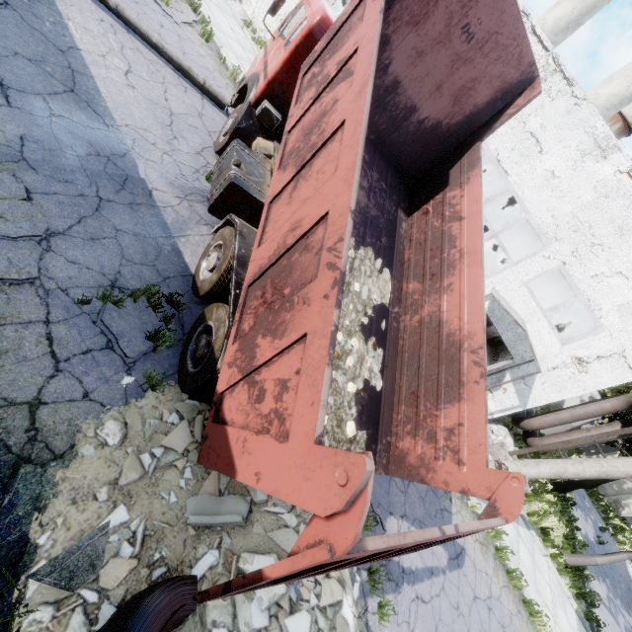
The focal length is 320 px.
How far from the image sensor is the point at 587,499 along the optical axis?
22047 mm

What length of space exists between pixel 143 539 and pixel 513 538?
11.9m

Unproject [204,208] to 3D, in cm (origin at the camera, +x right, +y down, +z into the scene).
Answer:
(-234, -225, 664)

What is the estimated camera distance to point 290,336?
8.36ft

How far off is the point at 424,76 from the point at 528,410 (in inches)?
641

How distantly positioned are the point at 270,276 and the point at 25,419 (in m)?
2.86

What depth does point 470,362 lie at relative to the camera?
4.45m

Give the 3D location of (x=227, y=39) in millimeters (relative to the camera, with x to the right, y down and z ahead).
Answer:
(-3385, -10608, 12102)

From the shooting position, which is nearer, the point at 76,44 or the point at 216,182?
the point at 216,182

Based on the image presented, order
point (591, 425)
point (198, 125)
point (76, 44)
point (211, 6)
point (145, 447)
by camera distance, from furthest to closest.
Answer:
1. point (591, 425)
2. point (211, 6)
3. point (198, 125)
4. point (76, 44)
5. point (145, 447)

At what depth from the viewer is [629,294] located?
33.8 feet

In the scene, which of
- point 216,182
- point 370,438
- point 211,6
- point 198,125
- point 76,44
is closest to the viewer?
point 370,438

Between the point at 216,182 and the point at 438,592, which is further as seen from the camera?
the point at 438,592

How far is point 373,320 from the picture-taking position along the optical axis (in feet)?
16.4

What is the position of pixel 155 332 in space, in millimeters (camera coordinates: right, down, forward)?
(-2180, 221, 4293)

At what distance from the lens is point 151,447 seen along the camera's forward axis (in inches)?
151

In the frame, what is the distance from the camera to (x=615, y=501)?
1042 inches

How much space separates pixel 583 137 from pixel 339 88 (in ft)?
36.3

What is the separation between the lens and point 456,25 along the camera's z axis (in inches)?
181

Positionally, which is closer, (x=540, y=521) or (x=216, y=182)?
(x=216, y=182)

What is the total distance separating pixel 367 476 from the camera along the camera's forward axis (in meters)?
1.70

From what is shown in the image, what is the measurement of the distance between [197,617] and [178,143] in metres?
8.02

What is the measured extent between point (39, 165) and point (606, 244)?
14.7 meters
